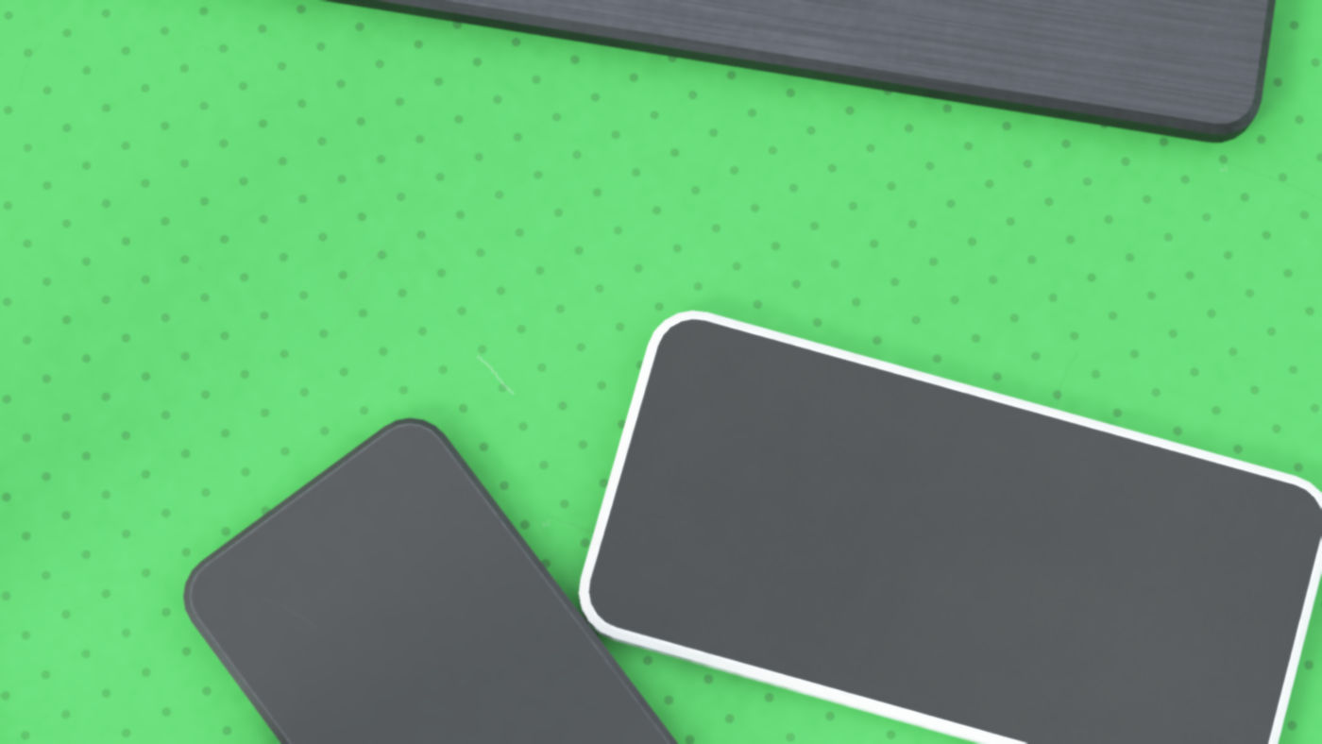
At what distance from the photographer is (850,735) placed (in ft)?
2.96

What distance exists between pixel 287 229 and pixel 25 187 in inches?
2.35

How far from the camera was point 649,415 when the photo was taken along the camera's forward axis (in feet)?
2.97

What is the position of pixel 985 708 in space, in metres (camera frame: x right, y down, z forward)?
(0.070, 0.073, 0.894)

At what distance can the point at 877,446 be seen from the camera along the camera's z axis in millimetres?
904

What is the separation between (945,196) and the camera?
923 millimetres

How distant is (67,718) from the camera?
0.90m

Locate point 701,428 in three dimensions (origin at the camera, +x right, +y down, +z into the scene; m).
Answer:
(0.009, 0.012, 0.905)

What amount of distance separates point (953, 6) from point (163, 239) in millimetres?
184

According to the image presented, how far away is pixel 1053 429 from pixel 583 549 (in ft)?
0.35

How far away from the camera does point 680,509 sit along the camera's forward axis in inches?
35.50

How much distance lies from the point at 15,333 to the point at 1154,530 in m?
0.26

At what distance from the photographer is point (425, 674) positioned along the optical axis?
2.935 feet

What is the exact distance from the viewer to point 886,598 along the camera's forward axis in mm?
898

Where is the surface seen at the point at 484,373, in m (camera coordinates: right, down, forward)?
(-0.039, 0.000, 0.915)

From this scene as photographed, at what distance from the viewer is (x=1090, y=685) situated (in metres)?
0.90

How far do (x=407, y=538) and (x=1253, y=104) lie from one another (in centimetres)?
21.1

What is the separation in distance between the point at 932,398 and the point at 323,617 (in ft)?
0.47
